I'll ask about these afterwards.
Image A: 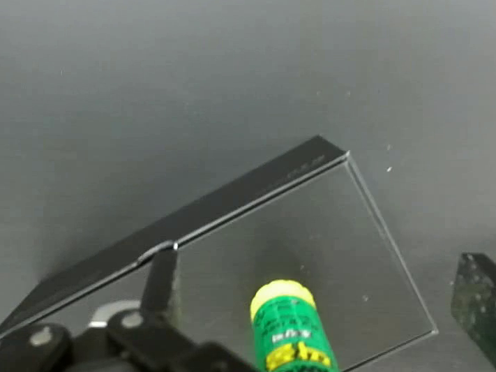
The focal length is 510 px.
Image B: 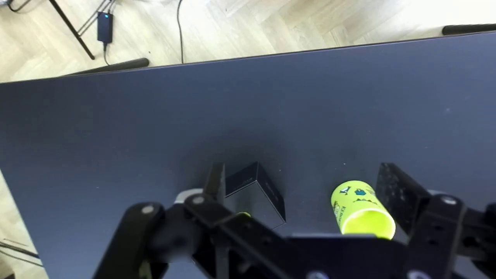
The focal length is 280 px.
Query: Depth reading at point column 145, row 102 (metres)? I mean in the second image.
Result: 0.518 meters
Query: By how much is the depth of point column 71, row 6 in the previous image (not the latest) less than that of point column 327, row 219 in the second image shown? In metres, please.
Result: 0.299 meters
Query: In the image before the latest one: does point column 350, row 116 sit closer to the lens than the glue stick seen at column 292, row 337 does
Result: No
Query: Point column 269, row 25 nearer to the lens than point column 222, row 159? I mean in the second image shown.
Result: No
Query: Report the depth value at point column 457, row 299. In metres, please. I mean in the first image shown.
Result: 0.161 meters
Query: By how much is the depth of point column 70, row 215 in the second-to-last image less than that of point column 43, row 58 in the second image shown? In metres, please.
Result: 1.090 meters
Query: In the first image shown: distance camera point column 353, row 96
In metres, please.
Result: 0.302 meters
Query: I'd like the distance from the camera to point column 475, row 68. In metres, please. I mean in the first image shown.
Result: 0.301 meters
